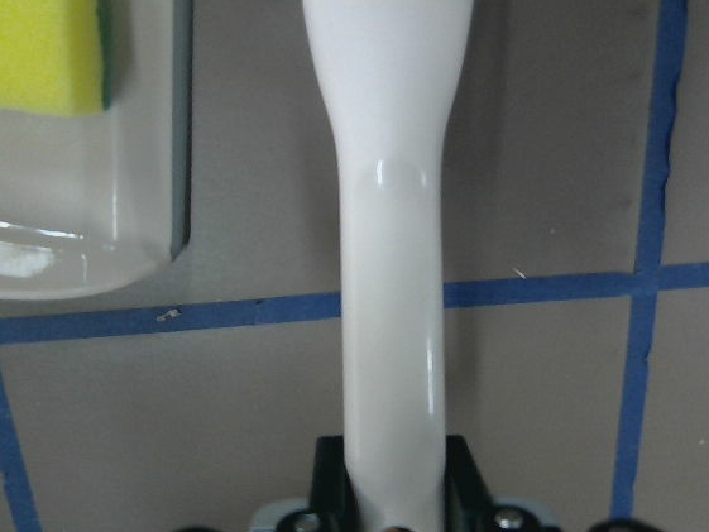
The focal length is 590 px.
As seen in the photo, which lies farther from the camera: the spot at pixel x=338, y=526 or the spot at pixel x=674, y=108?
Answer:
the spot at pixel x=674, y=108
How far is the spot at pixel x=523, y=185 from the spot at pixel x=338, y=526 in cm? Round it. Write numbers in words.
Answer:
thirteen centimetres
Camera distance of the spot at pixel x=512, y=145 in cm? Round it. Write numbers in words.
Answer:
twenty centimetres
